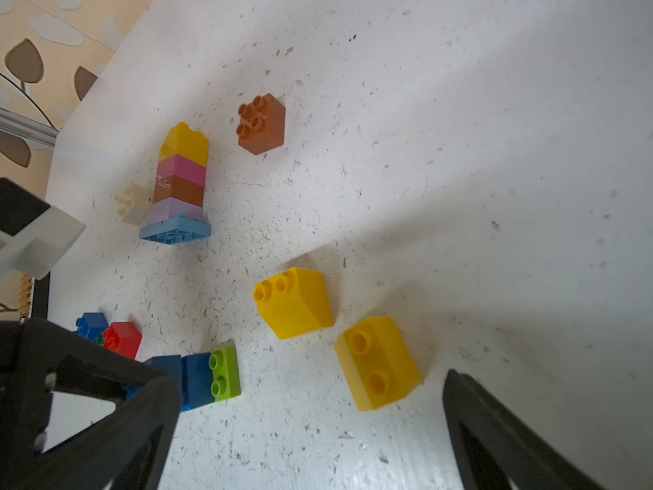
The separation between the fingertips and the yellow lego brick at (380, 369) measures 4.0 cm.
